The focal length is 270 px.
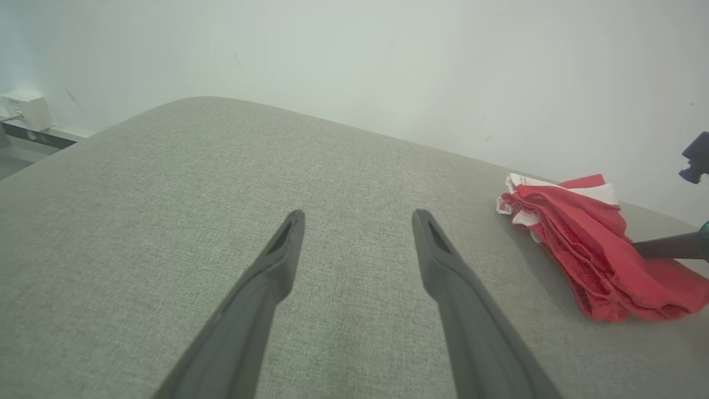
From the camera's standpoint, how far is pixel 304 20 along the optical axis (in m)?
0.519

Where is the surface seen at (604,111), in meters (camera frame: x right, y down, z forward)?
(0.531, -0.215, 0.553)

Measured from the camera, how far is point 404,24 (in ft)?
1.666

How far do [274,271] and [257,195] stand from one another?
18.4 cm

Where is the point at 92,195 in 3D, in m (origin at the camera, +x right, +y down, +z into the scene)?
(-0.225, -0.014, 0.218)

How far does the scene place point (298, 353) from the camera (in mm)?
162

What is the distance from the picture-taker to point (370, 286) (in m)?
0.201

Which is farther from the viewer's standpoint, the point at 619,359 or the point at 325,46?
the point at 325,46

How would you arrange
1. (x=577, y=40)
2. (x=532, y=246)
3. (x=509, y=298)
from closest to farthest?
(x=509, y=298)
(x=532, y=246)
(x=577, y=40)

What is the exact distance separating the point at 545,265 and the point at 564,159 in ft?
1.668

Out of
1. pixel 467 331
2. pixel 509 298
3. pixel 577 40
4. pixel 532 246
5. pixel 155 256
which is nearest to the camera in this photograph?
pixel 467 331

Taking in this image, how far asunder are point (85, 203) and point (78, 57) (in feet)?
2.229

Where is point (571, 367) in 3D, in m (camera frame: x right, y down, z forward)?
(0.158, 0.114, 0.189)

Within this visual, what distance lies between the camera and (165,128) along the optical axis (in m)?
0.322

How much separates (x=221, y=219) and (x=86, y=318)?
4.04 inches

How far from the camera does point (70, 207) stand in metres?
0.204

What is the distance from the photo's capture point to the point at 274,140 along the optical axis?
33.7cm

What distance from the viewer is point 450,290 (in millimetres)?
74

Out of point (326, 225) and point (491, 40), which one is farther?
point (491, 40)

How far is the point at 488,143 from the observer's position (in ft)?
2.042

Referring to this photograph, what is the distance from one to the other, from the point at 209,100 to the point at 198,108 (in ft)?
0.133

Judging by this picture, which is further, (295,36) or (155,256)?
(295,36)

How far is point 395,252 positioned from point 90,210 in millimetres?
251
